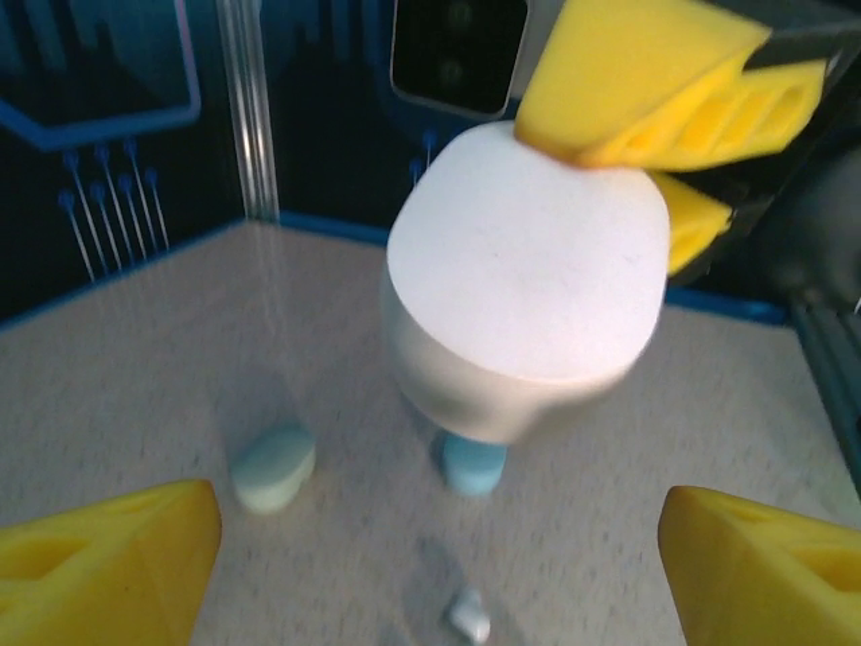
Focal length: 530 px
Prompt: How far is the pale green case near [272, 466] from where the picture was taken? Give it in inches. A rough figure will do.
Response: 13 inches.

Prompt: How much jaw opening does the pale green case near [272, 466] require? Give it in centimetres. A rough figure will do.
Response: 6 centimetres.

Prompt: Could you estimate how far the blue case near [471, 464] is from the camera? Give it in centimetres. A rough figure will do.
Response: 33 centimetres.

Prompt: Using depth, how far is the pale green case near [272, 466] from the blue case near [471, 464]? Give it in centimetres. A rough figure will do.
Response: 12 centimetres.

